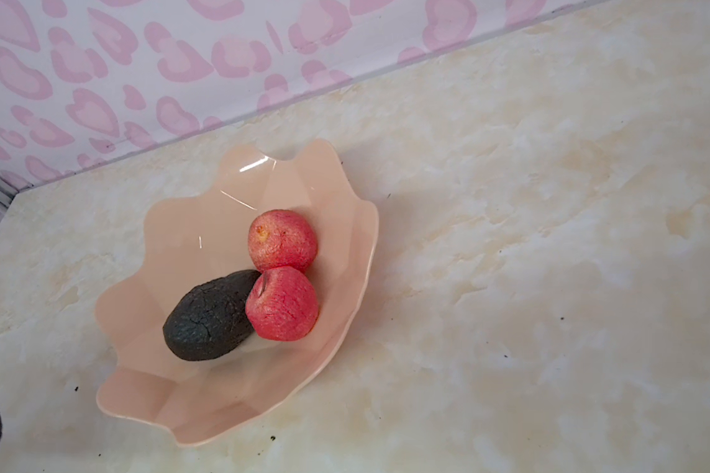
the red apple at 284,302_width: 0.051 m.
the red apple at 284,302 depth estimate: 0.296 m.
